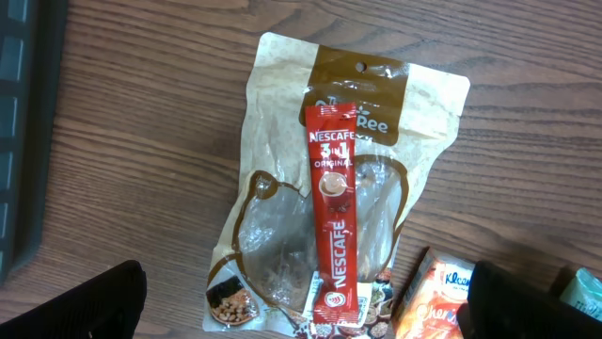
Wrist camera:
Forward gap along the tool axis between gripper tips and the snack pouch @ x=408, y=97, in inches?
Still 5.8 in.
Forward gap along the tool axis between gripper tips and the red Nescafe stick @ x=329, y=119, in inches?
Still 4.9 in.
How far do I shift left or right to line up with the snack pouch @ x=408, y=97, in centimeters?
Roughly 7.6 cm to the right.
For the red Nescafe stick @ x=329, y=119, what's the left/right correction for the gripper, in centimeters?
It's 1.8 cm to the right.
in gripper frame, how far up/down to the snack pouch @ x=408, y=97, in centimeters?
Shift 2.3 cm up.
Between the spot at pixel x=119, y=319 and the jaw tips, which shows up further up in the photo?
In the photo, the jaw tips appear further up.
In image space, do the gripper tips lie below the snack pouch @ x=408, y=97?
Yes.
